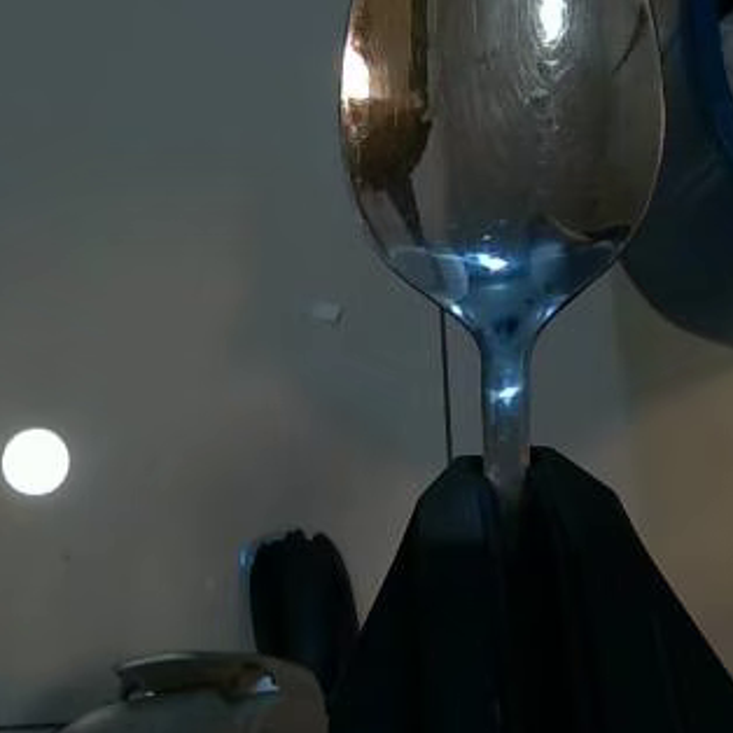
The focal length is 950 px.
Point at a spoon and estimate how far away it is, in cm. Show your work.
Pixel: (500, 61)
Edge pixels: (344, 157), (659, 157)
Apparent size = 659 - 344 = 315 px
Actual size ≈ 4.1 cm
Distance = focal length · actual size / apparent size = 950 · 4.1 / 315 = 12.4 cm
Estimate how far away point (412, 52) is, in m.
0.121
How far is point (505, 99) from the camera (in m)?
0.118
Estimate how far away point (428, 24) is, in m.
0.119
